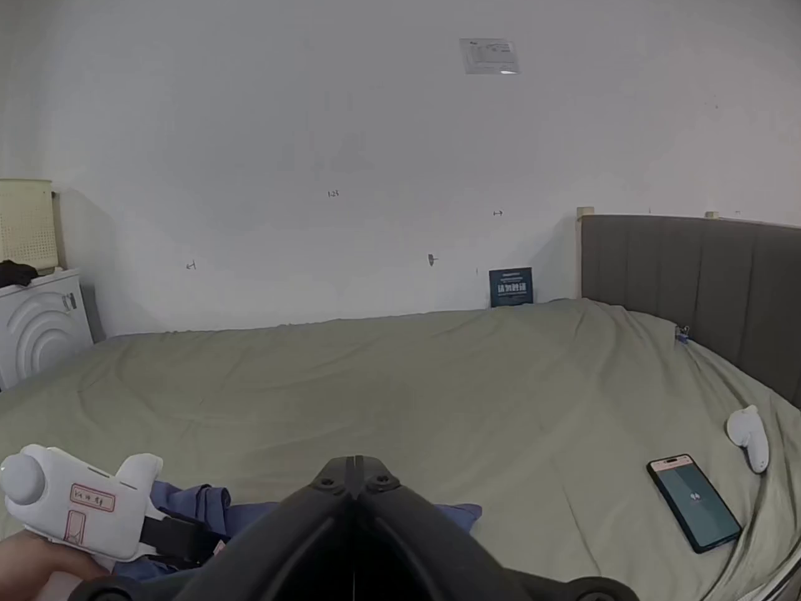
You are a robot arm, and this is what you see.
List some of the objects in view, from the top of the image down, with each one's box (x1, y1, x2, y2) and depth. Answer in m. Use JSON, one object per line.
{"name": "dark blue book", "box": [489, 268, 534, 307], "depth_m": 1.296}
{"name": "blue cloth", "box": [114, 481, 482, 580], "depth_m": 0.363}

